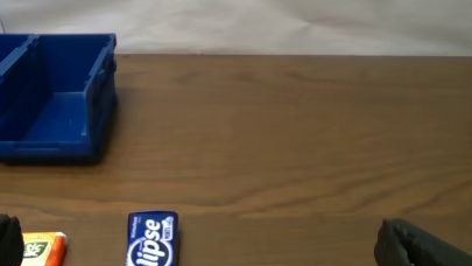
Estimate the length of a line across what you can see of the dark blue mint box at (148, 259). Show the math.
True size ≈ 3.5 cm
Endpoints: (126, 259), (176, 259)
Size in the image = 176 − 126 = 50 px
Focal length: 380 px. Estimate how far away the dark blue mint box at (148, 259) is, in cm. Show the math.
Depth = focal length × true size / size in the image = 380 × 3.5 / 50 = 26.6 cm
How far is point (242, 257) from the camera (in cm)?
29.1
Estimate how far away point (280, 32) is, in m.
0.61
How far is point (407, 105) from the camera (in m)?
0.50
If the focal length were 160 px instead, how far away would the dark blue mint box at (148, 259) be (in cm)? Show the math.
Depth = focal length × true size / size in the image = 160 × 3.5 / 50 = 11.2 cm
